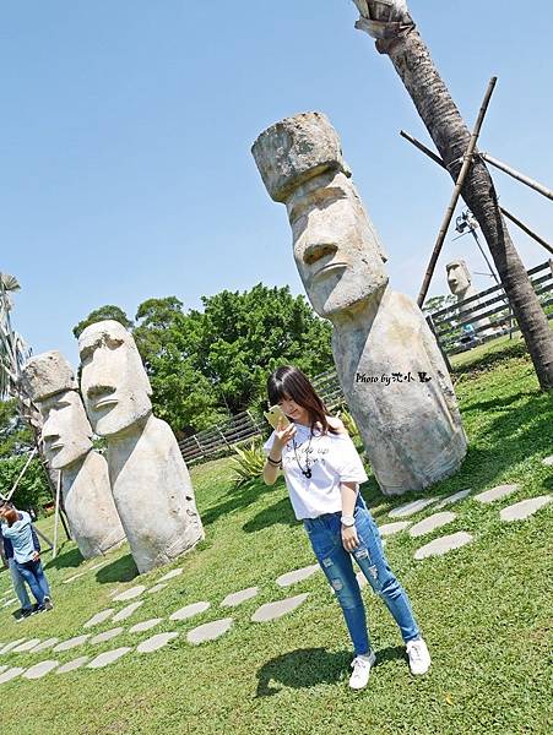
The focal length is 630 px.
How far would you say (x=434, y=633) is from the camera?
3047 millimetres

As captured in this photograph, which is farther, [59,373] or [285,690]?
[59,373]

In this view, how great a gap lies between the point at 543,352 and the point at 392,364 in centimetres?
251

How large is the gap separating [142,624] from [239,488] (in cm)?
554

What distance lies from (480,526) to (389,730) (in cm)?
187

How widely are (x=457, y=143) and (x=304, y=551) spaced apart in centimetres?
486

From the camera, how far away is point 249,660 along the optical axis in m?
3.66

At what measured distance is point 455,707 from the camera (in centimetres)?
244

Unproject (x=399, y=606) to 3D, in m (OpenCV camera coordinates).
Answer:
(0.56, 1.10, 2.87)

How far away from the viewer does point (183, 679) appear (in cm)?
381

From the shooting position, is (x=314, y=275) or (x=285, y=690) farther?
(x=314, y=275)

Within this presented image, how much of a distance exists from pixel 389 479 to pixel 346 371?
1051 mm

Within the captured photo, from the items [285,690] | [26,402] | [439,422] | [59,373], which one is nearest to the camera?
[285,690]

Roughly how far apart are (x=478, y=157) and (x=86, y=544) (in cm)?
793

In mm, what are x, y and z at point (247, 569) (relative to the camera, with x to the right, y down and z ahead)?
(-263, 1804, 5602)

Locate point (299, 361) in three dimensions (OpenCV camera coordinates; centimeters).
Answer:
(84, -20, 2250)

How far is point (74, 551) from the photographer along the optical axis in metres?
11.5

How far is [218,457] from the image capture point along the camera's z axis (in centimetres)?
1956

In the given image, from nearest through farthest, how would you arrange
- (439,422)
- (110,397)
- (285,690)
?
(285,690) < (439,422) < (110,397)

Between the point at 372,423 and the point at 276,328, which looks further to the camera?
the point at 276,328

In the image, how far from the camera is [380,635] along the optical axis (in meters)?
3.29

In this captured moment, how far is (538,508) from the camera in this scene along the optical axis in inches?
155

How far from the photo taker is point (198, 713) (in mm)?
3297
